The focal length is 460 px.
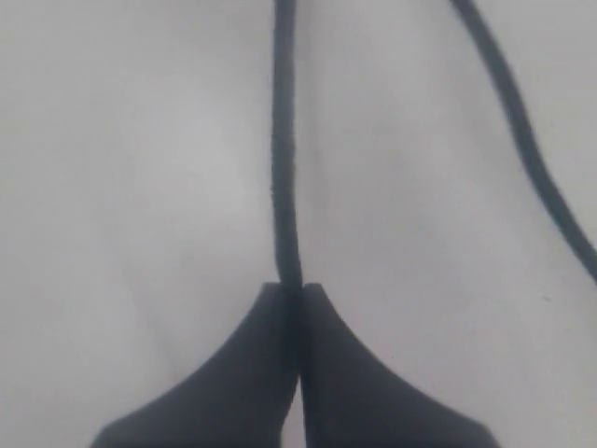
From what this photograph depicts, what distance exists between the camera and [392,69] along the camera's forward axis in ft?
0.61

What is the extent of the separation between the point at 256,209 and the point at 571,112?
131 mm

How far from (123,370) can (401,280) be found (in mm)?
118

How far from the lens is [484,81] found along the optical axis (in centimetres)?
18.4

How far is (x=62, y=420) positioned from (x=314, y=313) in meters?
0.15

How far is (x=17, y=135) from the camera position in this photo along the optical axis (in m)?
0.19

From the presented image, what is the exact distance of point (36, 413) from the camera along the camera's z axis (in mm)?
190

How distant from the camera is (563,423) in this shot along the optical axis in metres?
0.18

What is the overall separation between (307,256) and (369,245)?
0.083 feet

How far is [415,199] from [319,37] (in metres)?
0.07

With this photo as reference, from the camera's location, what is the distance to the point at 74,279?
0.19m

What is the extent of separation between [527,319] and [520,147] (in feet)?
0.22

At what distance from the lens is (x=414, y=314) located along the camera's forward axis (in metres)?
0.18

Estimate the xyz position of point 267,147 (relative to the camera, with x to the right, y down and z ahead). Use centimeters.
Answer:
(-1.2, -2.2, 18.4)

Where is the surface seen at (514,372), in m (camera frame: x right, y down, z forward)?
(0.086, 0.067, 0.183)

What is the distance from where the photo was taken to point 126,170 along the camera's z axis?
0.610 ft

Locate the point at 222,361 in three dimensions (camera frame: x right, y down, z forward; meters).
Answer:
(-0.013, 0.027, 0.078)

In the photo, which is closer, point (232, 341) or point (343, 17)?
point (232, 341)

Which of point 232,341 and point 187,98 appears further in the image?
point 187,98

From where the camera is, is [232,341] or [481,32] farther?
[481,32]

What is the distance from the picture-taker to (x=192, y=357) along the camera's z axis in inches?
7.35
